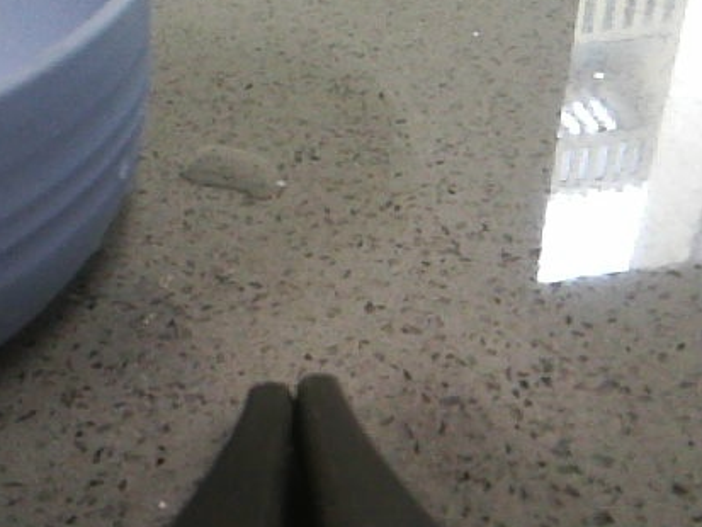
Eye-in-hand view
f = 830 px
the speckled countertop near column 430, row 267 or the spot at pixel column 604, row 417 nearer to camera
the spot at pixel column 604, row 417

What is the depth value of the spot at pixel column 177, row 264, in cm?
19.7 cm

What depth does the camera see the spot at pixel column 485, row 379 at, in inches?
6.6 in

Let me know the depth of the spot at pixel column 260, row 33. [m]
0.293 m

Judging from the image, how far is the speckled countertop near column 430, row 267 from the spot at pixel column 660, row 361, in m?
0.052 m

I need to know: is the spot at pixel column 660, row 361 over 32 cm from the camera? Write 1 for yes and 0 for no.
0

